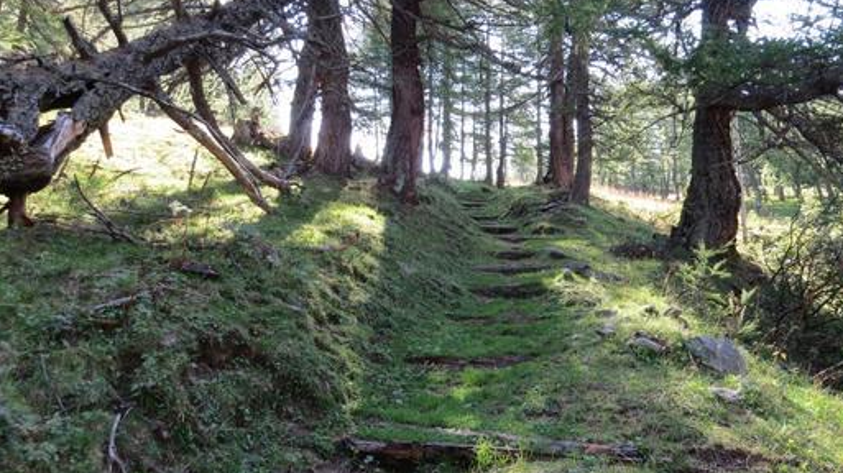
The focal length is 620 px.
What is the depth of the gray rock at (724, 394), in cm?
595.7
